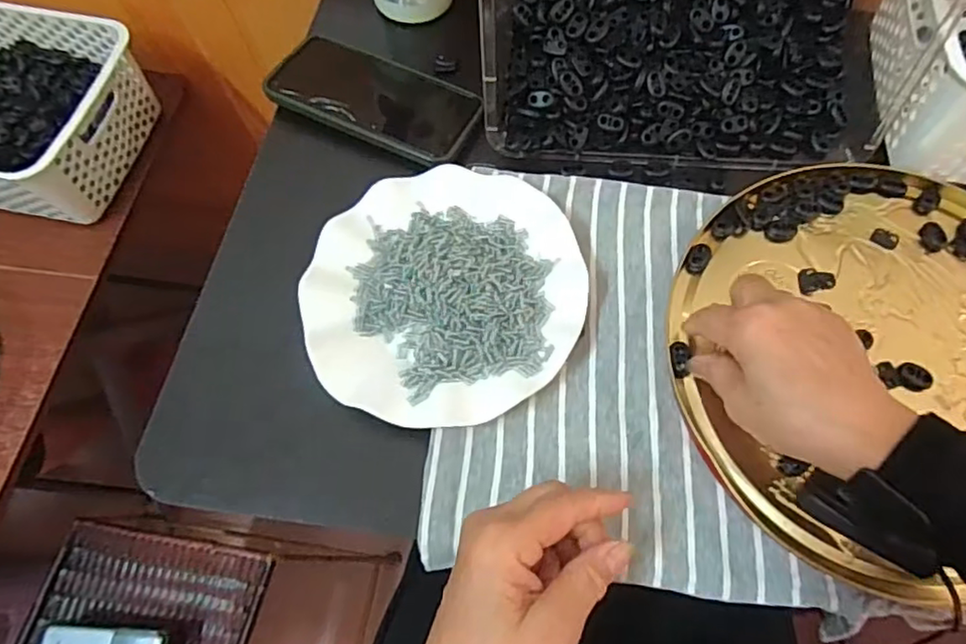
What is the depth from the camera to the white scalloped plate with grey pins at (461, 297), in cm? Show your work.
Opposite edges: (297, 297), (589, 297)
Physical span parallel to the image plane ≈ 19.6 cm
Apparent span = 589 - 297 = 292 px
Focal length ≈ 620 px
Depth = focal length * physical span / apparent span = 620 * 19.6 / 292 = 41.6 cm
